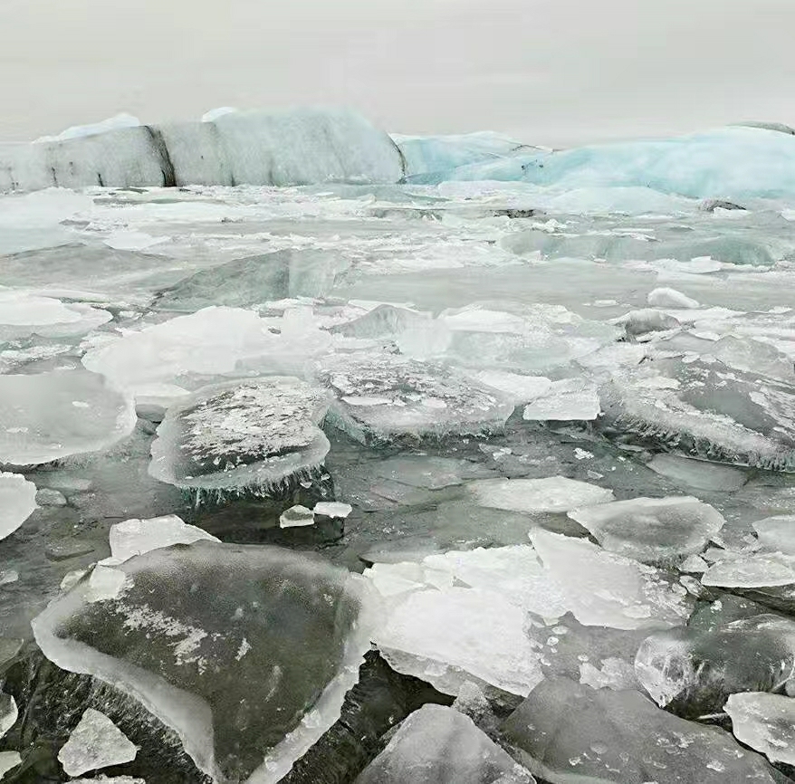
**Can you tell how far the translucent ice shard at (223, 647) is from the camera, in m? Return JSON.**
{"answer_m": 3.6}

